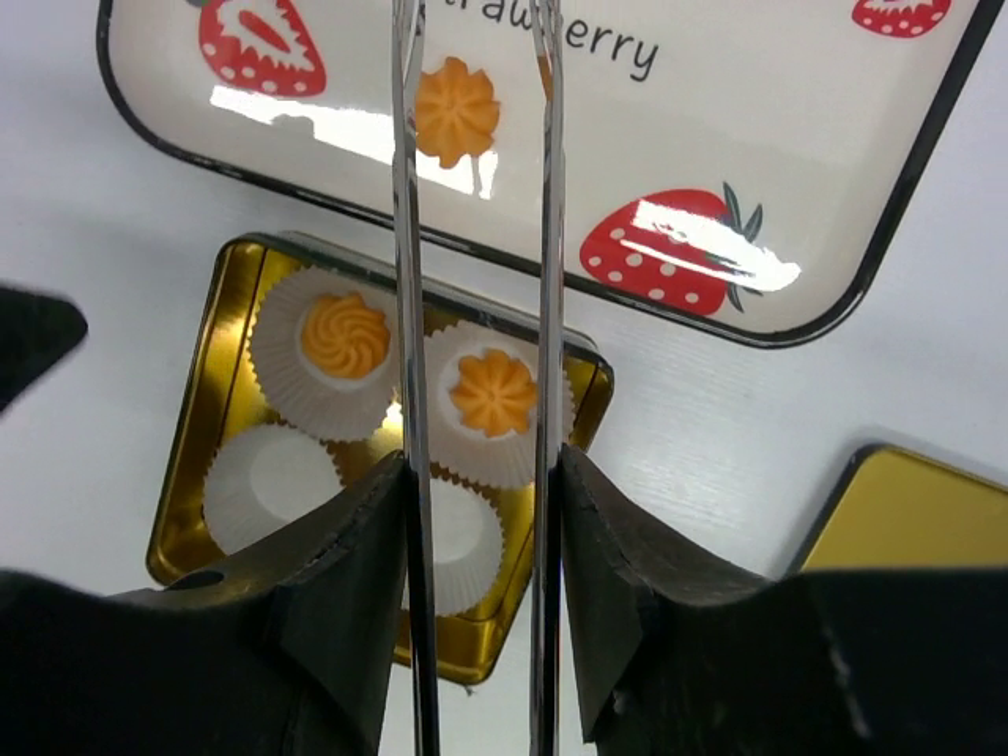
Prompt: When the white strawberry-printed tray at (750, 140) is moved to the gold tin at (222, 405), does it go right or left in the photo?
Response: Left

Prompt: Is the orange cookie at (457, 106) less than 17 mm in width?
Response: No

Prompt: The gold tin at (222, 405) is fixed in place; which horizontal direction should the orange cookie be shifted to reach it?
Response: Left

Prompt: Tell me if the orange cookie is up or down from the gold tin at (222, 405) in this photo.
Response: Up

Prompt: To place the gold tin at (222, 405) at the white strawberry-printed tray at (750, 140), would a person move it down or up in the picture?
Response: Up

